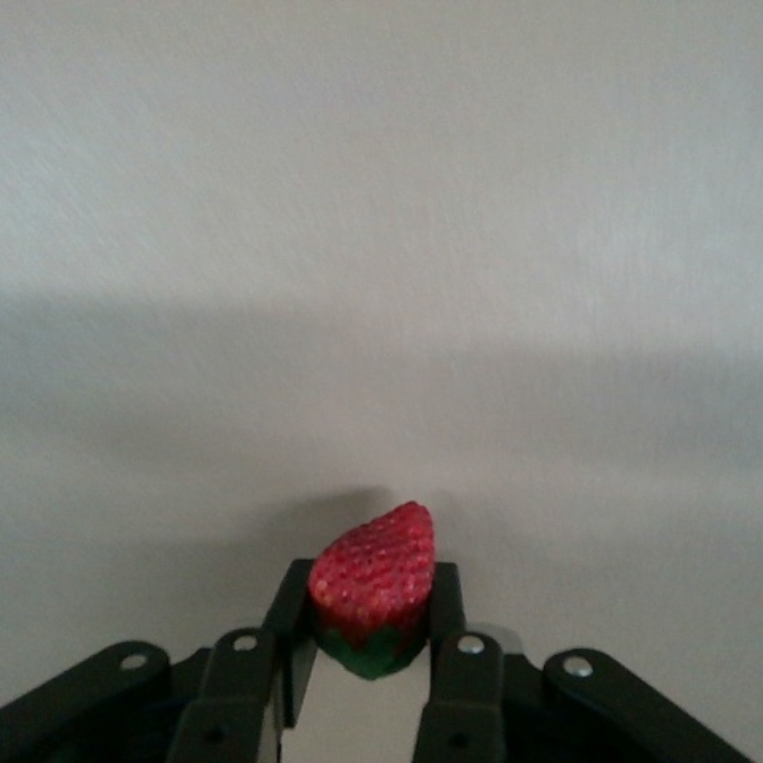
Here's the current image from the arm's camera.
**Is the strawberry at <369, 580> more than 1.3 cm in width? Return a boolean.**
true

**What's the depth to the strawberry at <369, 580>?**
~13.4 cm

